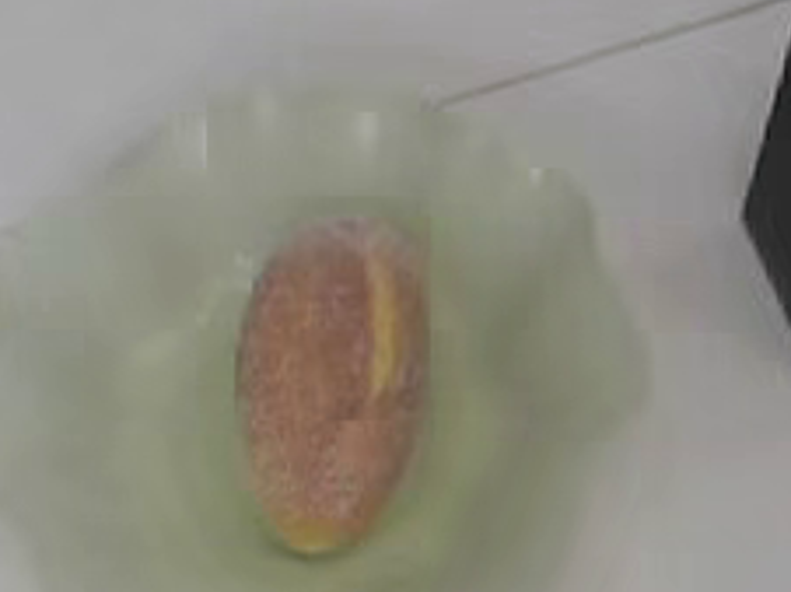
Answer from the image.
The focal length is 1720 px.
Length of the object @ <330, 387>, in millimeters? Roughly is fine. 112 millimeters
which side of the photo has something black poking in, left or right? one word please right
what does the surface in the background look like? it's a plain, pale grey or whitish surface.
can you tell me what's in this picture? a blurry close-up of a reddish-brown oval thing with a yellow streak, sitting on something pale green with a wavy edge, with a thin line at the top right and part of something black at the right edge.
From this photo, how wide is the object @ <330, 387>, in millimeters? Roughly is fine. 60 millimeters
